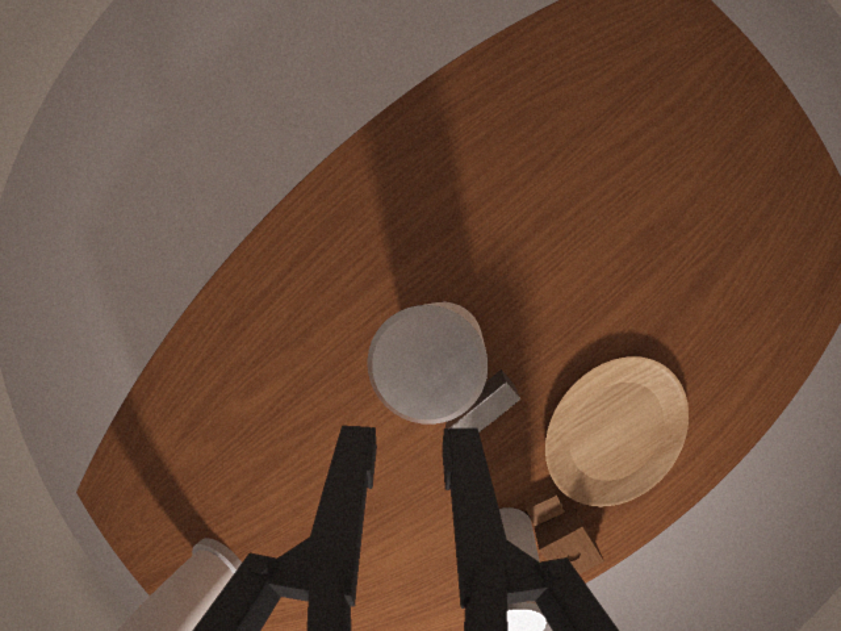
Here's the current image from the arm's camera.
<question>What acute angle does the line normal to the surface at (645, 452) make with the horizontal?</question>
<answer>89°.</answer>
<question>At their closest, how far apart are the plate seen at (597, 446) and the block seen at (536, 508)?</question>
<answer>6 millimeters.</answer>
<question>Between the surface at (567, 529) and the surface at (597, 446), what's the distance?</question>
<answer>85 millimeters.</answer>
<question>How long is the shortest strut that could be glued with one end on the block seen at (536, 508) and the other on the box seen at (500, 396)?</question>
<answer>104 millimeters.</answer>
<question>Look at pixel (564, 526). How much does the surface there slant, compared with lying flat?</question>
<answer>89°.</answer>
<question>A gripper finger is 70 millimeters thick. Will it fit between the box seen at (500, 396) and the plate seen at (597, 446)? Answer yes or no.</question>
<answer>No.</answer>
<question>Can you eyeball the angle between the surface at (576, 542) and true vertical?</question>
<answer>90°.</answer>
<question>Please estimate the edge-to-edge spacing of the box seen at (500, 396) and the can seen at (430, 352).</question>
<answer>19 millimeters.</answer>
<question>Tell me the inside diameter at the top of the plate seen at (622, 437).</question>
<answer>148 millimeters.</answer>
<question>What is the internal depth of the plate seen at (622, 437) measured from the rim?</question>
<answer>9 millimeters.</answer>
